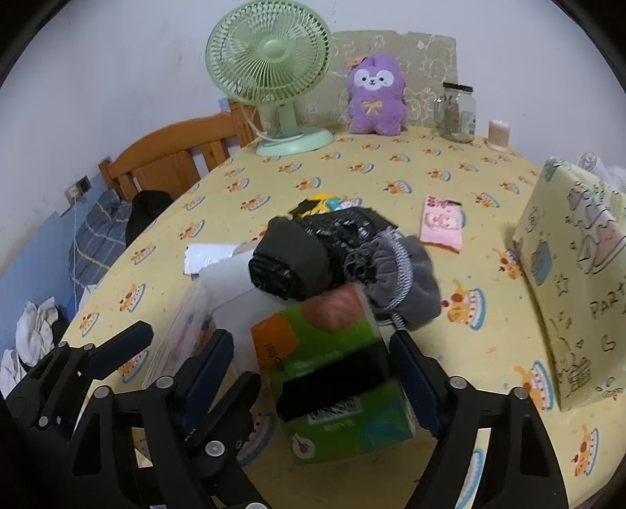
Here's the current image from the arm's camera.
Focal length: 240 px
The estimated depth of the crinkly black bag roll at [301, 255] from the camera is 11.5 centimeters.
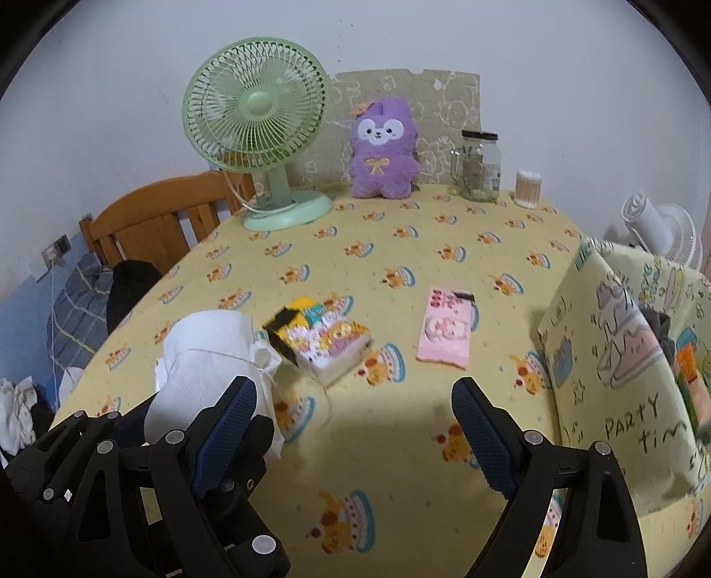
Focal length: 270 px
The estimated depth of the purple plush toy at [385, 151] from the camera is 45.0 centimeters.
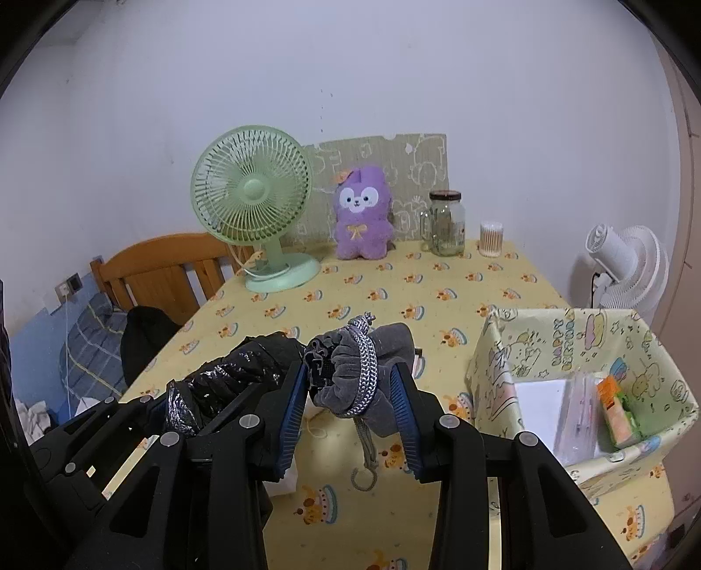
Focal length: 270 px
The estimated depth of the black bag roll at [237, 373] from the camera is 13.3 centimeters.
